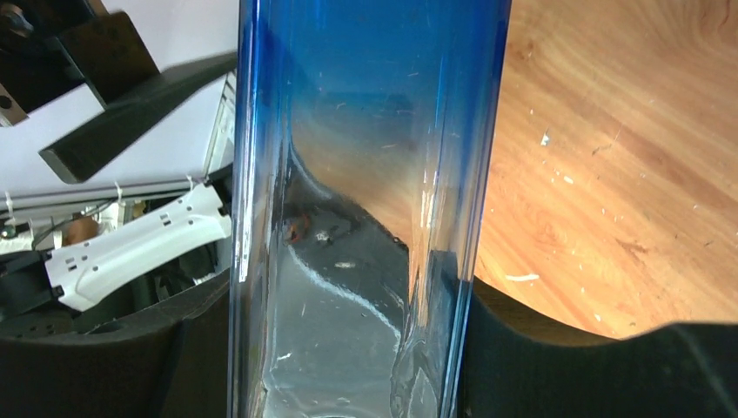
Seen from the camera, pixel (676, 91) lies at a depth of 27.2 centimeters.
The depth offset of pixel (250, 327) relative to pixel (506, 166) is -28.1 centimeters.
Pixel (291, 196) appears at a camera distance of 8.6 centimeters.
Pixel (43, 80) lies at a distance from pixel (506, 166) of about 35.6 centimeters.
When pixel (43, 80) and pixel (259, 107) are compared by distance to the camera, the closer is pixel (259, 107).
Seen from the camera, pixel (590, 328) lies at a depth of 33.8 centimeters.
